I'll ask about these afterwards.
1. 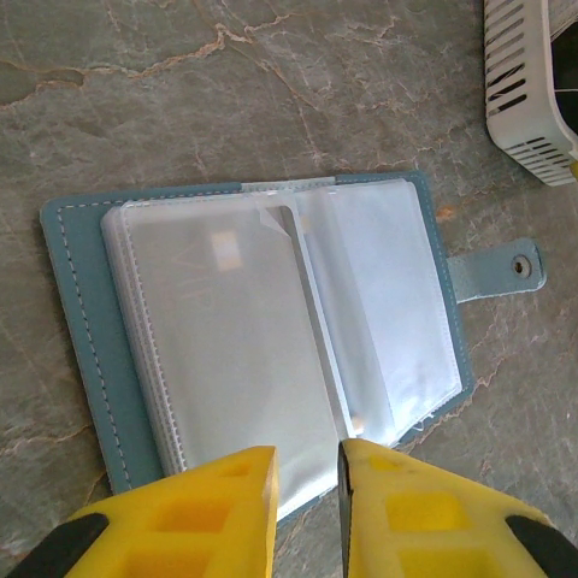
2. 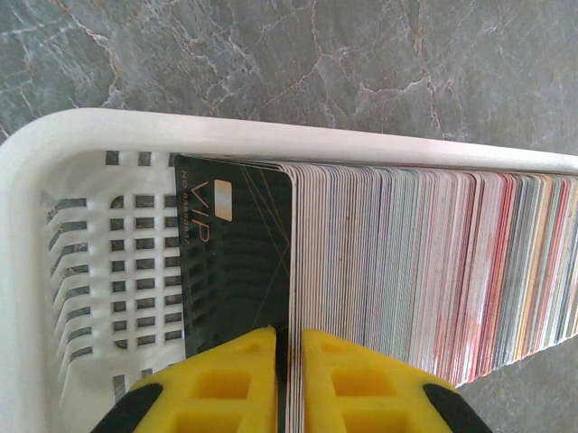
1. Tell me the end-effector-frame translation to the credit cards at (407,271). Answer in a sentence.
The end effector reaches the credit cards at (407,271) with its fingertips after moving 3.4 centimeters right, 1.0 centimeters up and 2.0 centimeters forward.
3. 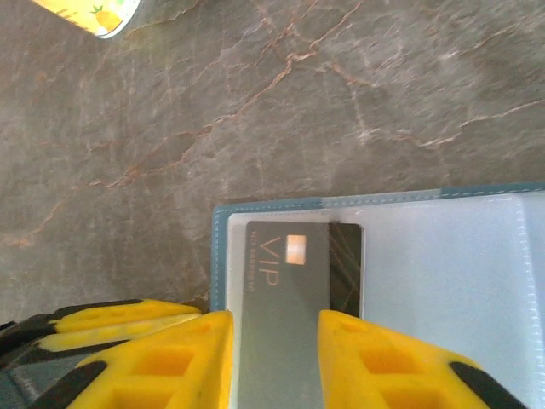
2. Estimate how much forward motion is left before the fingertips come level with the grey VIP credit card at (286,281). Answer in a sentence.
Only counting the approach direction, the grey VIP credit card at (286,281) is forward of the fingertip plane by 3.5 centimeters.
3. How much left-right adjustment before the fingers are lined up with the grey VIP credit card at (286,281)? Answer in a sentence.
Measured left/right from the fingertips, the grey VIP credit card at (286,281) sits 0.4 centimeters right.
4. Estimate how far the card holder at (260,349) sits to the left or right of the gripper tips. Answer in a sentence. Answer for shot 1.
The off-center distance of the card holder at (260,349) from the gripper centerline is 1.4 centimeters left.
